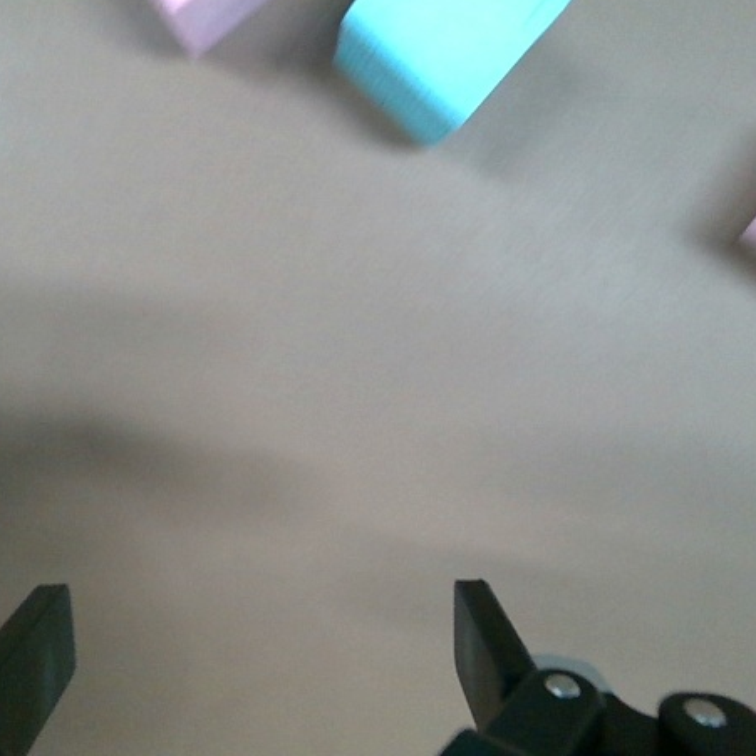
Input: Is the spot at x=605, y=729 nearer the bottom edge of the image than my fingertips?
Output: Yes
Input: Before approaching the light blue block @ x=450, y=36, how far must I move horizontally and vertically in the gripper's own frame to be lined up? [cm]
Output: Right: 6.4 cm; up: 16.7 cm
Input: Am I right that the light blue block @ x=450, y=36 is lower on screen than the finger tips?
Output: No
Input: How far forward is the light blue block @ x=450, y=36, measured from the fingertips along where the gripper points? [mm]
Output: Approx. 92 mm
